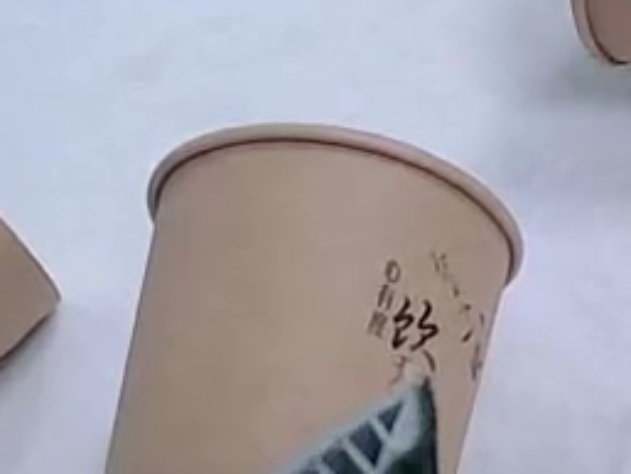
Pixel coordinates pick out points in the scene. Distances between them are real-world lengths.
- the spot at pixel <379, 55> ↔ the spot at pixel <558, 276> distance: 11.9 cm
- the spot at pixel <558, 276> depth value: 24.3 cm
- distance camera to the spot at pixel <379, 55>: 33.7 cm
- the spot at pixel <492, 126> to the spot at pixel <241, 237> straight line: 12.4 cm
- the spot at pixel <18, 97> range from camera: 42.1 cm
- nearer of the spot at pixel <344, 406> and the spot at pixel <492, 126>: The spot at pixel <344, 406>
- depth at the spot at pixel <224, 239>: 18.2 cm
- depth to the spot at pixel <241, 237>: 18.1 cm
